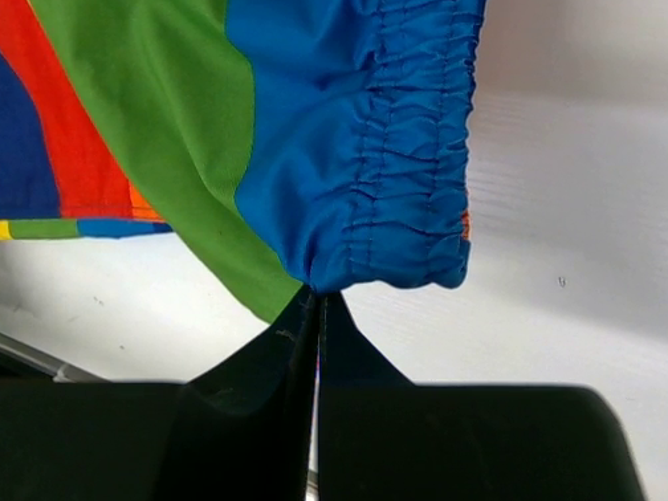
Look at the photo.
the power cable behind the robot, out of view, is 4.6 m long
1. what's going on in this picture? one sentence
a black gripper is at the edge of a colorful piece of fabric with a gathered blue edge, over a white surface.
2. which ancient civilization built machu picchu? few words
the inca
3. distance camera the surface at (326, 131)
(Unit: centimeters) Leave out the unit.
14.3
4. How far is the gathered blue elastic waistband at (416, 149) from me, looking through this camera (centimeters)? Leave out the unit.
13.2
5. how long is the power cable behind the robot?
the power cable is 4.6 m long.
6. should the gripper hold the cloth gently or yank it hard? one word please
gently
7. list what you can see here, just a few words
multicolored fabric, black gripper, white surface
